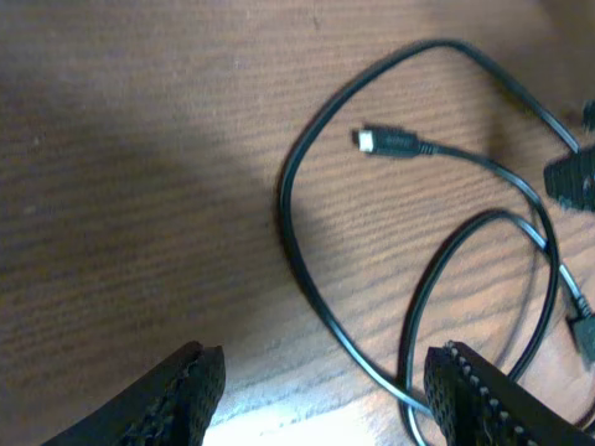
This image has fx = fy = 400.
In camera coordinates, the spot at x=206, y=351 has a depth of nine centimetres.
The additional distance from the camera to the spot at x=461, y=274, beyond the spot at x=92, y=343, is five centimetres.
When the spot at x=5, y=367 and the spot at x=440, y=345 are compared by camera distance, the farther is the spot at x=440, y=345.
